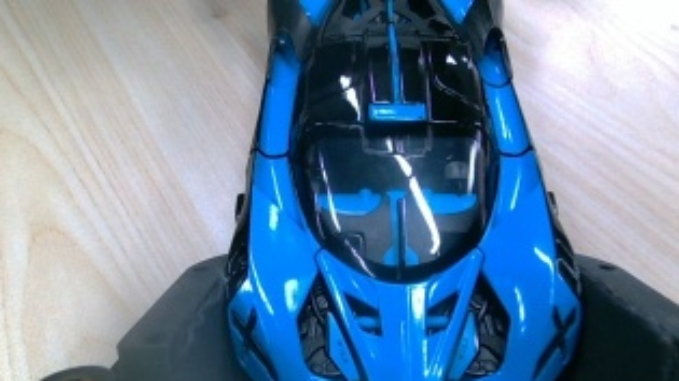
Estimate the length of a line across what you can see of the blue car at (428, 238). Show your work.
True size: about 5.9 cm
Edges: (233, 238), (565, 238)
Apparent size = 565 - 233 = 332 px
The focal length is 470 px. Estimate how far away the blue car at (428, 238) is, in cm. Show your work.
Depth = focal length * true size / apparent size = 470 * 5.9 / 332 = 8.4 cm
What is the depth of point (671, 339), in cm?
6.2
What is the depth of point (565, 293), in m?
0.077
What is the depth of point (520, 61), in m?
0.155
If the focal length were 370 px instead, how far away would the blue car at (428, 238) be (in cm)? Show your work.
Depth = focal length * true size / apparent size = 370 * 5.9 / 332 = 6.6 cm
